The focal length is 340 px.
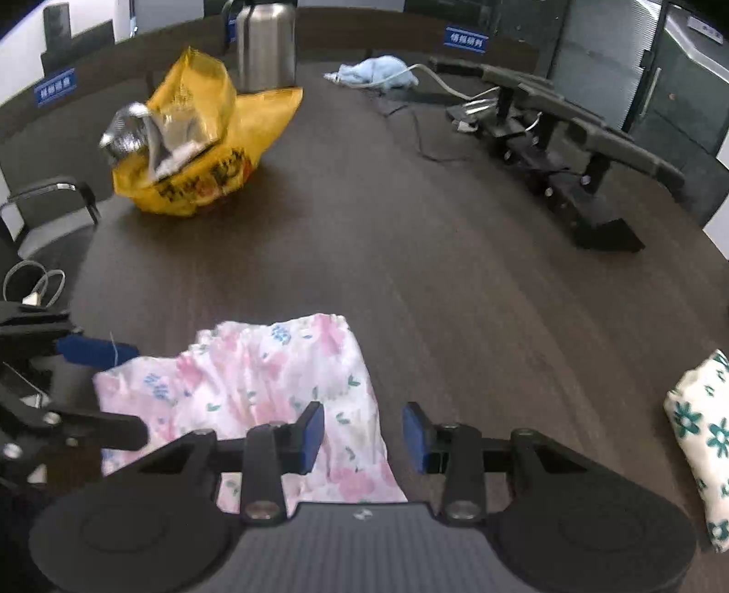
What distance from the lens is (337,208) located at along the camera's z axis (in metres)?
0.321

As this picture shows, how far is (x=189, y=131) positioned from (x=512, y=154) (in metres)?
0.416

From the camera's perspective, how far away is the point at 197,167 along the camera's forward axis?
243mm

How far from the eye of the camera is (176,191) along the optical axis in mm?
253

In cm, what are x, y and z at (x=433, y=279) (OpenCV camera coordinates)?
(5.5, -1.4, 27.1)

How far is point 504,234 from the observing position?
32.6cm

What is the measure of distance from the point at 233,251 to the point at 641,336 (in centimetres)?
39.4

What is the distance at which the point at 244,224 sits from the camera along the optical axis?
0.294 metres

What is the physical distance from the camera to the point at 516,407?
0.201 metres

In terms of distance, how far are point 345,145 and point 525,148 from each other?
251 millimetres

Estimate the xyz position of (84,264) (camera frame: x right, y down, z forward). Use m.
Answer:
(-0.274, -0.040, 0.250)

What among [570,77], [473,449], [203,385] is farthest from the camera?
[570,77]

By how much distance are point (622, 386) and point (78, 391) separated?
0.422 m

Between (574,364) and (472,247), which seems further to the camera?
(472,247)

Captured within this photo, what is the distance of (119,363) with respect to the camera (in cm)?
17.1

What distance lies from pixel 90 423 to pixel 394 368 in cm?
17.6

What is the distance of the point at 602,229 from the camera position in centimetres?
30.5

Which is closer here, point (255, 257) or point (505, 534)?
point (505, 534)

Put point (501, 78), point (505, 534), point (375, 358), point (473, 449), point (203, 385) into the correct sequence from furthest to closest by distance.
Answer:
point (501, 78) > point (375, 358) > point (203, 385) > point (473, 449) > point (505, 534)

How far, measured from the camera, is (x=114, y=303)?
224mm

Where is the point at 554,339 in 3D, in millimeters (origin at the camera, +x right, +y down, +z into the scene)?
(153, 31, 243)

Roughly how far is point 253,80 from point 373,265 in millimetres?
589

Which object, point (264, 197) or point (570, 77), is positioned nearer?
point (264, 197)
